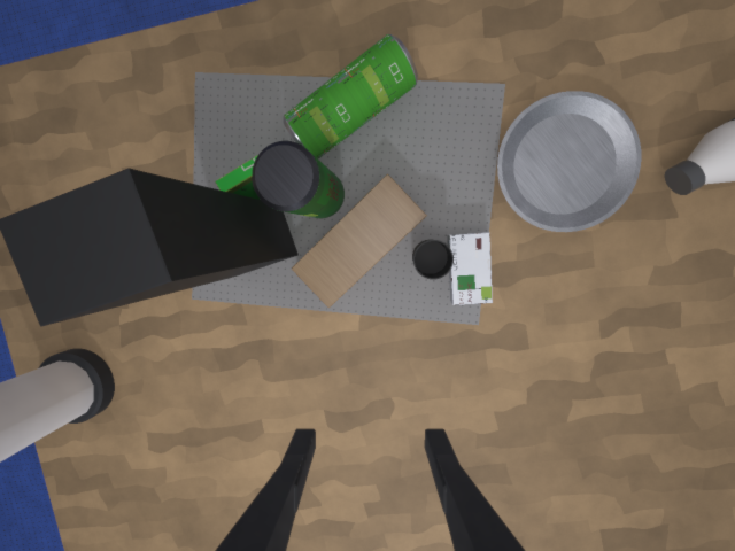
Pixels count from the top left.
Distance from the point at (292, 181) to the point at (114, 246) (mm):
127 mm
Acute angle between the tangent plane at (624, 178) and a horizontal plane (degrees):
31 degrees
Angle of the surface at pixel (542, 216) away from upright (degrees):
61 degrees
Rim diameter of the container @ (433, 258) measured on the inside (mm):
37 mm
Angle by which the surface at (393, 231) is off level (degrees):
0 degrees
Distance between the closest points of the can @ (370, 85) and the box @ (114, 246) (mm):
60 mm
